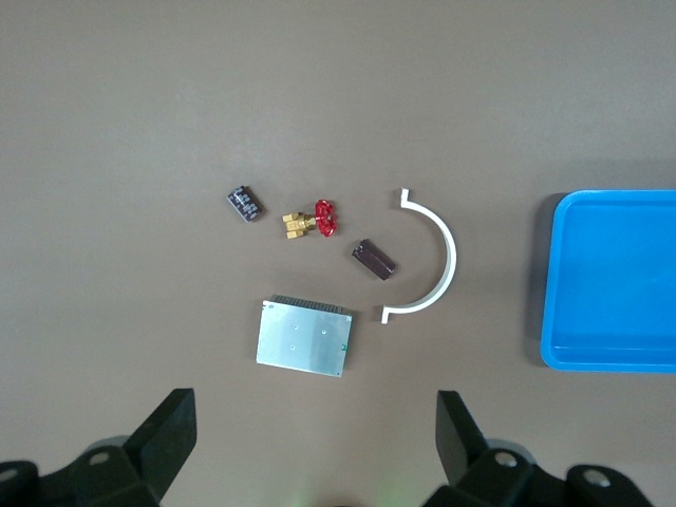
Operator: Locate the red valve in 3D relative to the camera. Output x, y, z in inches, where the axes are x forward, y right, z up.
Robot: (21.9, -0.9, 2.2)
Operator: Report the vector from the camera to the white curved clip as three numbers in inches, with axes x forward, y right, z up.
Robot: (22.7, 6.1, 0.2)
